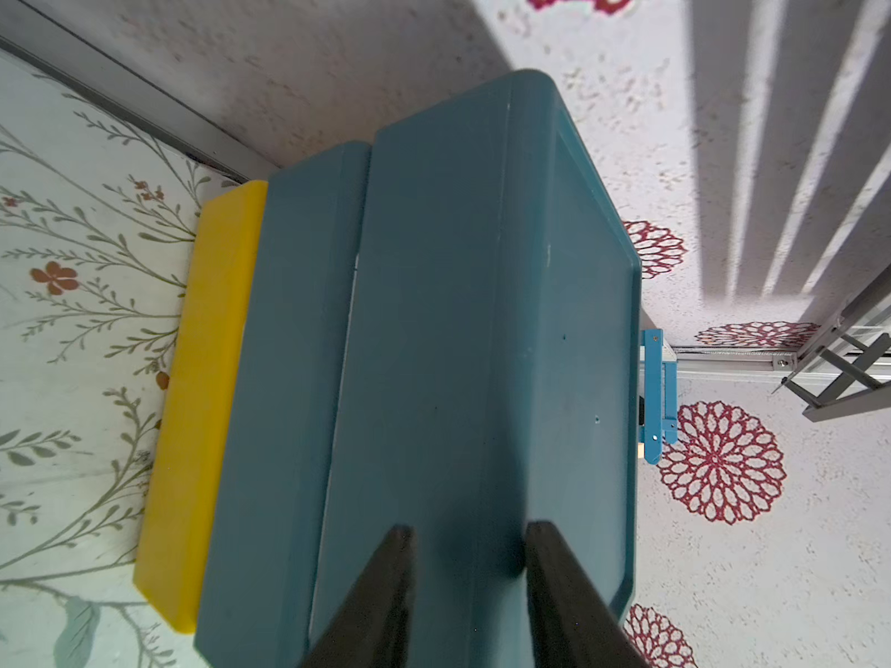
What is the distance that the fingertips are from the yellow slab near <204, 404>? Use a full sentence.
The yellow slab near <204, 404> lies roughly 6.0 in from the fingertips.
